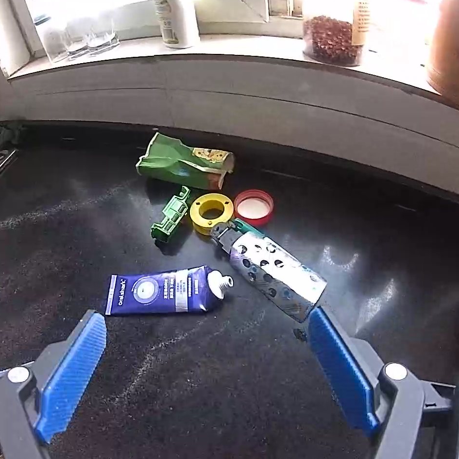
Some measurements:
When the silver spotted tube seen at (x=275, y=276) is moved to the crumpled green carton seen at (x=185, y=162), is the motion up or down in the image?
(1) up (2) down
1
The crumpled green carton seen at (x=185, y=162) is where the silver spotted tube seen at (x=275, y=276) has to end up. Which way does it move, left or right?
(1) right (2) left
2
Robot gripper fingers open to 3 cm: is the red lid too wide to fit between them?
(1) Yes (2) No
1
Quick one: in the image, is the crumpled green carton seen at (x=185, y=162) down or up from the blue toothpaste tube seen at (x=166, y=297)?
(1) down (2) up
2
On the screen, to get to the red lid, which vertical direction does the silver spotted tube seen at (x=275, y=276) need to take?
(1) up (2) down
1
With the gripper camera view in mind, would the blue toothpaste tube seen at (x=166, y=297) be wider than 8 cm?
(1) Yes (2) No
2
